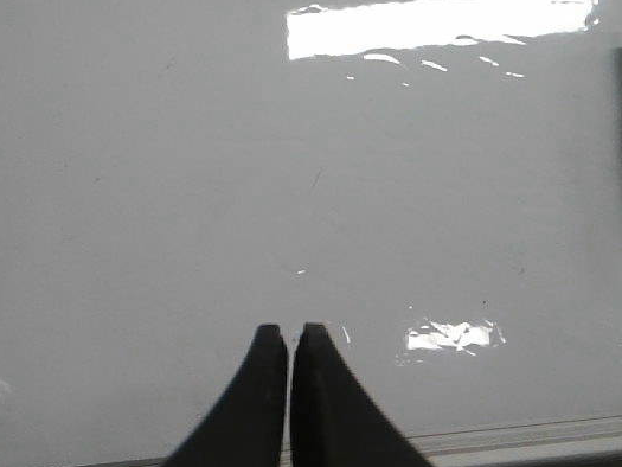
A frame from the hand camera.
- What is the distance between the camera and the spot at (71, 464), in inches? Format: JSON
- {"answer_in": 10.0}
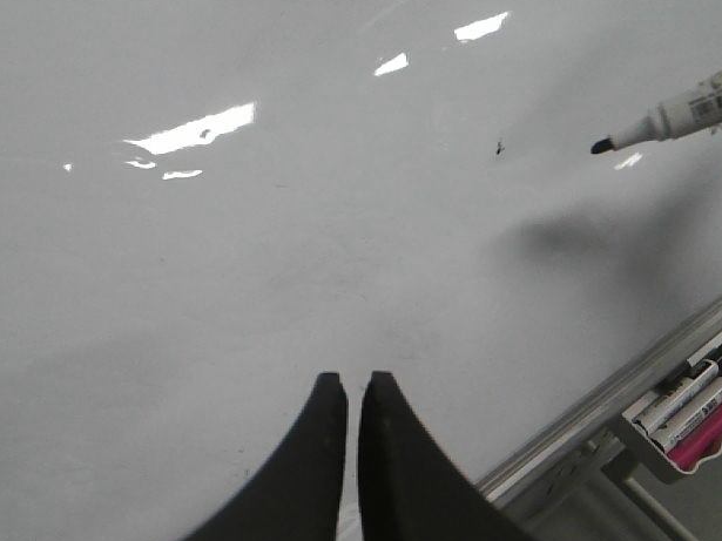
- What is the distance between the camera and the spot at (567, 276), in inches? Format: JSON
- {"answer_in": 10.8}
